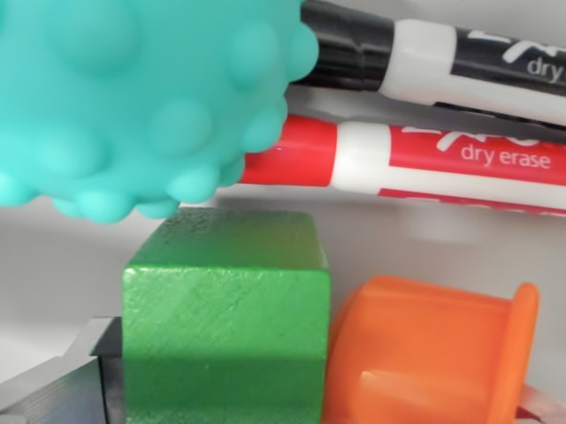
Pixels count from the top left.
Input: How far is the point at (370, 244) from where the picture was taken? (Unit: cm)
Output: ~12.4 cm
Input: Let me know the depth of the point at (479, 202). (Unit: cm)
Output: ~10.5 cm
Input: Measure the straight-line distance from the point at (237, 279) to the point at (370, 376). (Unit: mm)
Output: ~34 mm
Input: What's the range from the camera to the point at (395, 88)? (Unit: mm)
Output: ~99 mm
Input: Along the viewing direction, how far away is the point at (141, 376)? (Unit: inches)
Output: ~3.2 in
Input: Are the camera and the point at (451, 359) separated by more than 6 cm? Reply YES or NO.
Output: YES
